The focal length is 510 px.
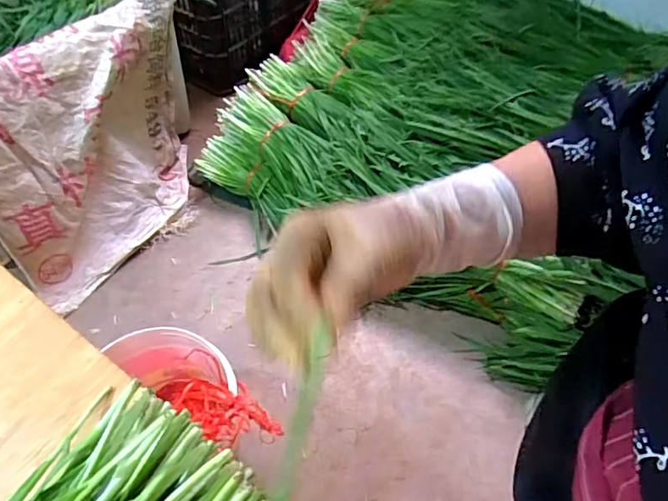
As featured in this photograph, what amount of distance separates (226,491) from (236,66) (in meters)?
1.374

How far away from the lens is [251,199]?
1.140 metres

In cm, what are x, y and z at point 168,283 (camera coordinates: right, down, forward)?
(-34.7, 6.9, 102.5)

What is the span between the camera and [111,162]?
101.1 centimetres

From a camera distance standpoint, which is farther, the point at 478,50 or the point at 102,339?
the point at 478,50

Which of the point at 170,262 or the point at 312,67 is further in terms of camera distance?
the point at 312,67

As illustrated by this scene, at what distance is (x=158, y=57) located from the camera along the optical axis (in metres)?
1.056

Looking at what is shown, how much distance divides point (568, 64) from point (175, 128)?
0.939 metres

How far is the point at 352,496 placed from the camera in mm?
785

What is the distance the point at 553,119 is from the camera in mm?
1074

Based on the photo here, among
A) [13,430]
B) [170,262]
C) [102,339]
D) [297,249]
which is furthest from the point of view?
[170,262]

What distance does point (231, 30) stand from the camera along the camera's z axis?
136.3 centimetres

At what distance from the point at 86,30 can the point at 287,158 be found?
1.456 feet

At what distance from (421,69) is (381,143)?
30.7 centimetres

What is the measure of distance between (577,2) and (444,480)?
1.208 metres

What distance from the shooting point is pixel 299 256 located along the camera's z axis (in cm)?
24.6

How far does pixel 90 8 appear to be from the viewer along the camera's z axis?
1.135m

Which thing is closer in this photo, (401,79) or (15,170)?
(15,170)

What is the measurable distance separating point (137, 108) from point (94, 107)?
7.31 inches

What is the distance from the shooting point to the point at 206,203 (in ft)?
3.877

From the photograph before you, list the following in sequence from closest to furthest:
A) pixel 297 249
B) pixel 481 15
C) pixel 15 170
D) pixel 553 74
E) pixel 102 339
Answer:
1. pixel 297 249
2. pixel 15 170
3. pixel 102 339
4. pixel 553 74
5. pixel 481 15

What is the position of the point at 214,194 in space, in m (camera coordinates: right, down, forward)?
(-0.288, -0.134, 1.192)

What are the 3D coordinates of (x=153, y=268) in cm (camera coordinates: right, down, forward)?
(-38.7, 3.8, 104.4)
